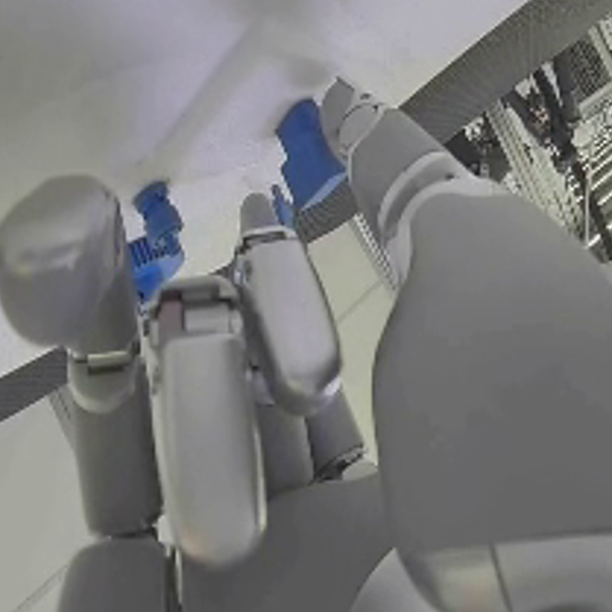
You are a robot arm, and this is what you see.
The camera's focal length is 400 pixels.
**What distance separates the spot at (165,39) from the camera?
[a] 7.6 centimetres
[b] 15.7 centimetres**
[a] 7.6 centimetres

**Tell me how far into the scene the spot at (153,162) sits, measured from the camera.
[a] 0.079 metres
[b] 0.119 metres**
[b] 0.119 metres

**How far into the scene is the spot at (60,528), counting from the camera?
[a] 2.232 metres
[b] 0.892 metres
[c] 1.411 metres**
[b] 0.892 metres

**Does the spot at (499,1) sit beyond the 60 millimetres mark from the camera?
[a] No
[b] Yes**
[b] Yes

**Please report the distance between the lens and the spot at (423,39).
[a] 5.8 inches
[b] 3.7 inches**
[a] 5.8 inches

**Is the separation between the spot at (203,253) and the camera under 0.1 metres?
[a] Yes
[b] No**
[b] No

